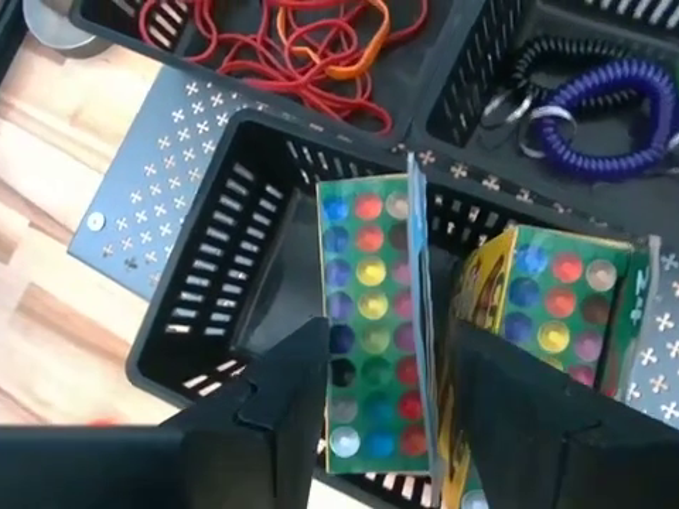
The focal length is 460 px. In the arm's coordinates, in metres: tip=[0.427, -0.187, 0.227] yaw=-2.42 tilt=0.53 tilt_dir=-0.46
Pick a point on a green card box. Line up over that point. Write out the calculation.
Green card box: at (368, 306)
Going straight down, the gripper lands at: (398, 335)
Offset right in the image ≈ -0.006 m
Offset up in the image ≈ 0.007 m
Image right, in the arm's axes = (cos(yaw), sin(yaw)) = (cos(-2.42), sin(-2.42)) = (-0.751, -0.661)
Image up, in the arm's axes = (-sin(yaw), cos(yaw)) = (0.661, -0.751)
Move = offset right × image right + offset up × image up = -0.006 × (-0.751, -0.661) + 0.007 × (0.661, -0.751) = (0.009, -0.001) m
Goal = tip + move = (0.427, -0.187) + (0.009, -0.001) = (0.436, -0.188) m
Length of the move = √(0.009² + (-0.001)²) = 0.009 m
Lined up before the move (within 0.02 m)? 0.009 < 0.02, so yes
